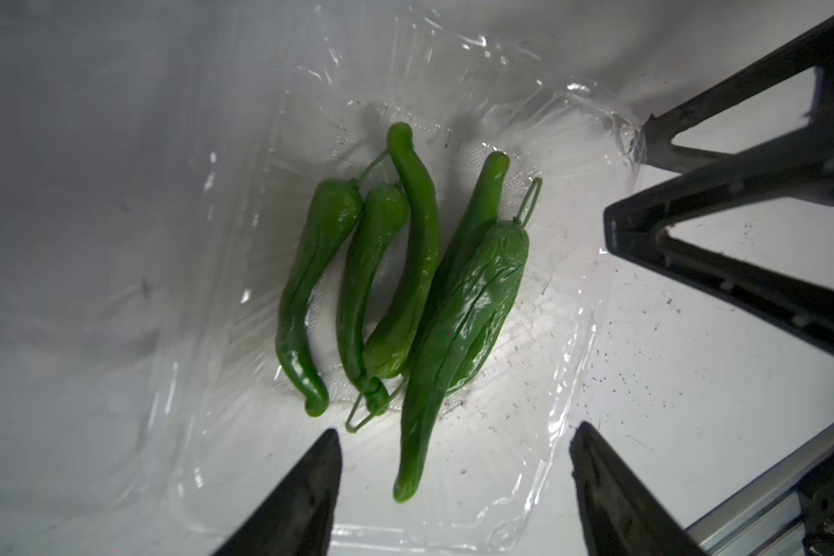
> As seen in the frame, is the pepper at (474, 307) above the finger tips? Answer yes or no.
Yes.
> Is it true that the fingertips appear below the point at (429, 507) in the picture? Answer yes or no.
No.
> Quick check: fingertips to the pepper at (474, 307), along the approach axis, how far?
4.8 cm.
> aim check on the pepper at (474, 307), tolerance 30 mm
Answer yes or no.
Yes.
